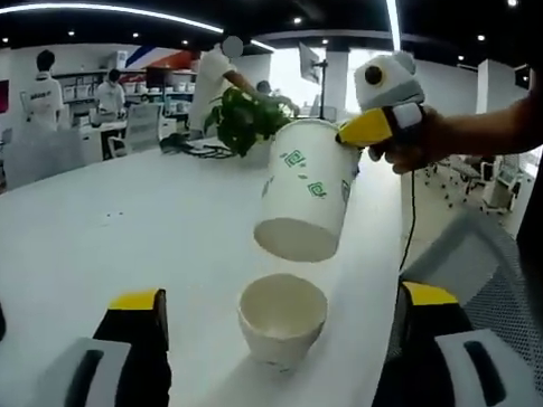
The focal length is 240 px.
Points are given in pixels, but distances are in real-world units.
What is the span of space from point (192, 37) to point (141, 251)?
6396 mm

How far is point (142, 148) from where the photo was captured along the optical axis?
221.0 cm

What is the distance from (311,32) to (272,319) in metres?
5.962

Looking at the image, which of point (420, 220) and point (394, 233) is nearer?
point (394, 233)

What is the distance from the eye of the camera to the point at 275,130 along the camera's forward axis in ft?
2.833

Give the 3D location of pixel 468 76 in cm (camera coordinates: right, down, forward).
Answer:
(461.2, -281.8, 346.7)

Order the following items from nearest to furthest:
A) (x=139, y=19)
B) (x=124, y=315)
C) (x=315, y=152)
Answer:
(x=124, y=315) → (x=315, y=152) → (x=139, y=19)

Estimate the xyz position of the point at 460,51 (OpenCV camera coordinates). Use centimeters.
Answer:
(391.3, -300.0, 292.0)

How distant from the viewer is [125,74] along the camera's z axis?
4128mm

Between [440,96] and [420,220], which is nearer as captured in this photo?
[420,220]

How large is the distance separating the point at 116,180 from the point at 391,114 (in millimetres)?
849

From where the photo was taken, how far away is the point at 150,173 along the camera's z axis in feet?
2.603

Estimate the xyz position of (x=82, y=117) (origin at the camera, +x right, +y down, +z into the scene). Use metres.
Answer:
(-3.982, -1.632, 3.522)

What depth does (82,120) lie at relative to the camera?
11.588ft

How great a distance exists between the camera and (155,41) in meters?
4.365

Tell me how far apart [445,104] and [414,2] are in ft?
8.791

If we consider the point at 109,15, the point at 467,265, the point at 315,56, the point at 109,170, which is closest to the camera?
the point at 467,265

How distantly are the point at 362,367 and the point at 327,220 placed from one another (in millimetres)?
212

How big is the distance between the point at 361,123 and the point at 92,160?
3062 millimetres

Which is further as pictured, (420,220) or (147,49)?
(147,49)

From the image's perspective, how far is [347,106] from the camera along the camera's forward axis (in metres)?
5.198

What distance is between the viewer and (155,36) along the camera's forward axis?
4222mm

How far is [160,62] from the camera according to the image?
4822 millimetres
